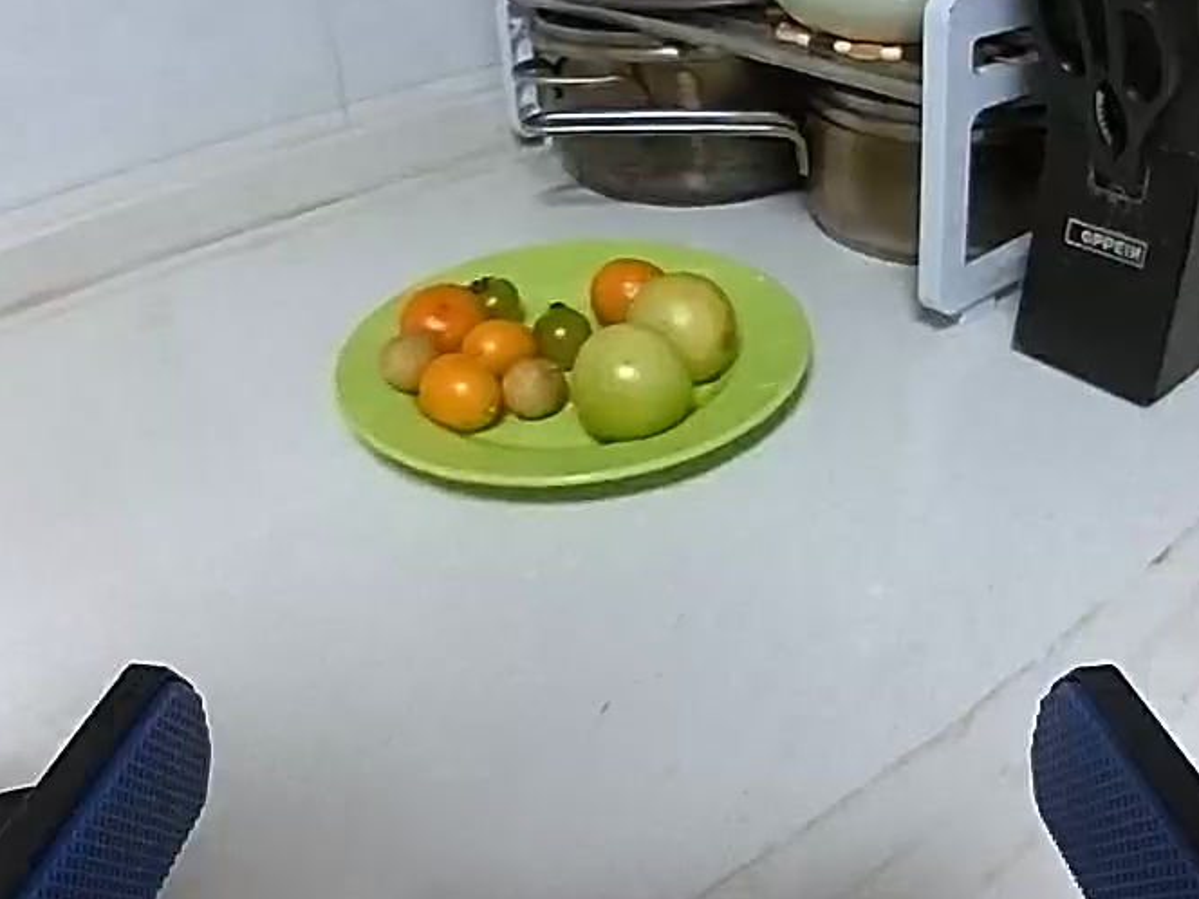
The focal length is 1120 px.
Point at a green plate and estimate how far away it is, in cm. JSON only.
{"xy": [519, 452], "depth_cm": 45.5}
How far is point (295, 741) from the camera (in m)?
0.34
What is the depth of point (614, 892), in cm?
28.4
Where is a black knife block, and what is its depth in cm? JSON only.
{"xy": [1142, 280], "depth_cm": 45.0}
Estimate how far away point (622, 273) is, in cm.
53.4
